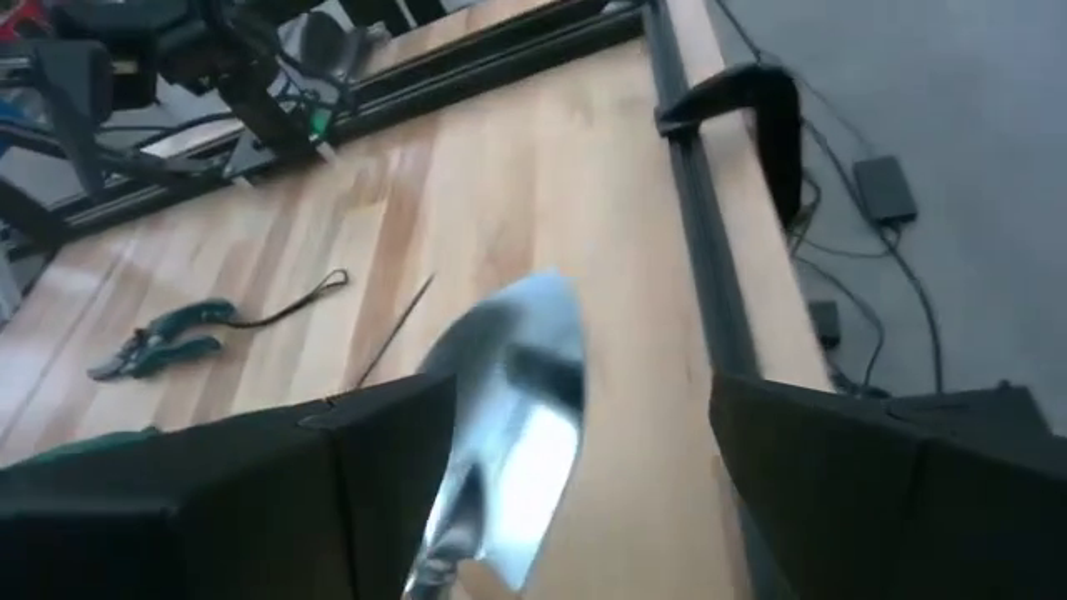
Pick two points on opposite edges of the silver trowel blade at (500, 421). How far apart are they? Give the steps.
Physical span ≈ 15.5 cm
Endpoints: (492, 566), (508, 287)
Apparent span = √((508 − 492)² + (566 − 287)²) = 279 px
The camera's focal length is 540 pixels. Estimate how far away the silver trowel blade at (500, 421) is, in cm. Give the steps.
Distance from the camera = focal length × physical span ÷ apparent span = 540 × 15.5 ÷ 279 = 30.0 cm
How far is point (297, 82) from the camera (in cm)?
52.2
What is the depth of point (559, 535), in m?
0.24
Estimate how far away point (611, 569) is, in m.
0.22
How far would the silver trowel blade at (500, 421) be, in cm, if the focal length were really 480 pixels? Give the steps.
Distance from the camera = focal length × physical span ÷ apparent span = 480 × 15.5 ÷ 279 = 26.7 cm
